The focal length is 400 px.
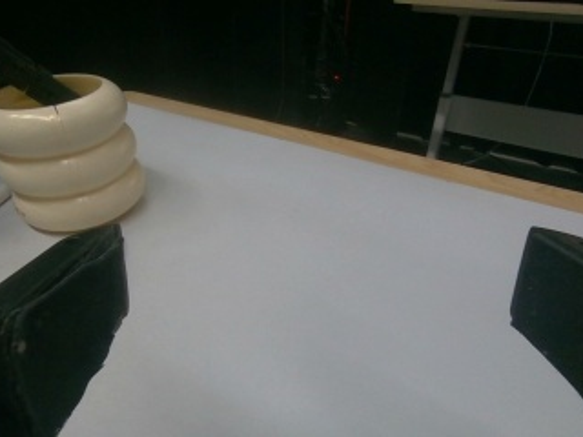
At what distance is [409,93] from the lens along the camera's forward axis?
6.009ft

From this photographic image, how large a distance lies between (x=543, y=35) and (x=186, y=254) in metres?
1.76

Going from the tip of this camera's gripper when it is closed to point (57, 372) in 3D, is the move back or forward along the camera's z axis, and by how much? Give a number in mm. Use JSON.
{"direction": "back", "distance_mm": 49}

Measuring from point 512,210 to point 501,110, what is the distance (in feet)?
4.59

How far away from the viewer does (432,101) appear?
1.82 meters

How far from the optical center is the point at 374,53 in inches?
69.54

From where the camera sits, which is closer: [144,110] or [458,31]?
[144,110]

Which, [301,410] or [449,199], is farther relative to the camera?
[449,199]

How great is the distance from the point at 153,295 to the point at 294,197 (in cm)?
16.3

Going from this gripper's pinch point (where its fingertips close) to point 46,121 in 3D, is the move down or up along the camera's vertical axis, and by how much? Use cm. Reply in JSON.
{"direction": "up", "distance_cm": 7.1}

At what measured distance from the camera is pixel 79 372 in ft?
0.23

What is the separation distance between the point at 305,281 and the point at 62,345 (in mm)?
214

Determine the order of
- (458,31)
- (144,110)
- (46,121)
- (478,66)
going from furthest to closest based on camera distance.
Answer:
1. (478,66)
2. (458,31)
3. (144,110)
4. (46,121)

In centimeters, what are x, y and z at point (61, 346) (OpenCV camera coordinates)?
(-3.8, 2.1, 6.4)

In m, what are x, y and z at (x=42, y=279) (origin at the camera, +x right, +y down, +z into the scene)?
(-0.041, 0.010, 0.063)

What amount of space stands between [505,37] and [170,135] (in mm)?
1576

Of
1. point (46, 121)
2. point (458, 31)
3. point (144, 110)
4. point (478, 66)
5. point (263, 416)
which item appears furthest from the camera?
point (478, 66)

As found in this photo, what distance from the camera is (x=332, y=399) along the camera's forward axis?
0.20 metres

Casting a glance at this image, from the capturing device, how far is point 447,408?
0.647 feet

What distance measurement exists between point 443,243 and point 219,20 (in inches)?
54.99

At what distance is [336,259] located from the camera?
0.29 meters

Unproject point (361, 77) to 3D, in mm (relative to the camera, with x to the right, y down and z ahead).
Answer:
(332, -670, 1886)

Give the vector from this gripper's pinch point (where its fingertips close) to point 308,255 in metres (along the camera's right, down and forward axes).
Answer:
(0.008, 0.021, 0.183)

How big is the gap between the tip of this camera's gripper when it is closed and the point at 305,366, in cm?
12.5

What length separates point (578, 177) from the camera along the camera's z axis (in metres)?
1.83

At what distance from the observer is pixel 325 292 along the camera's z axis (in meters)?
0.26
